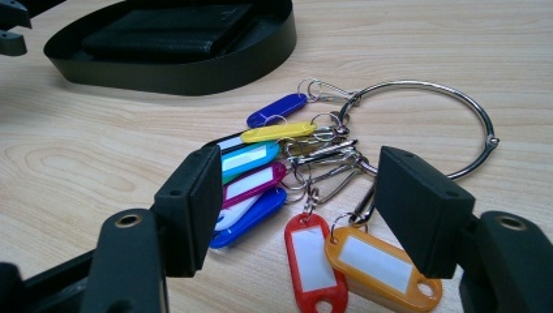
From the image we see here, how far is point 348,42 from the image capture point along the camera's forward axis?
254mm

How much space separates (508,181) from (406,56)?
12.5 centimetres

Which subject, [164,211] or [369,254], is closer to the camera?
[164,211]

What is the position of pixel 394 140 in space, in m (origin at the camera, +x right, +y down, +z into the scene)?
(0.070, -0.009, 0.167)

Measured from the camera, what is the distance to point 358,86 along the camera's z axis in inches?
8.19

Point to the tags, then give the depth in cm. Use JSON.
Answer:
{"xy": [261, 172], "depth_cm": 15.5}

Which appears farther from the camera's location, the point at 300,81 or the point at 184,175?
the point at 300,81

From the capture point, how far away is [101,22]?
375 mm

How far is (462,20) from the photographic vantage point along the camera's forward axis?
0.244 meters

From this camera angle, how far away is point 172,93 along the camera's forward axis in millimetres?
246

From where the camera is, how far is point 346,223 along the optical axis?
13.6 centimetres

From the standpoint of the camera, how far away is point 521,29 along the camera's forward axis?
8.63 inches

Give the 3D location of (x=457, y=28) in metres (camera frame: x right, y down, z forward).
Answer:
(0.153, -0.108, 0.237)

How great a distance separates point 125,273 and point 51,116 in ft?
0.934

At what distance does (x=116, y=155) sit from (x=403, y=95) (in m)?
0.207

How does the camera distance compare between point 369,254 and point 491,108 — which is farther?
point 491,108

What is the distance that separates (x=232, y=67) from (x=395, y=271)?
0.179m

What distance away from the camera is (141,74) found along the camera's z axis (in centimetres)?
24.4
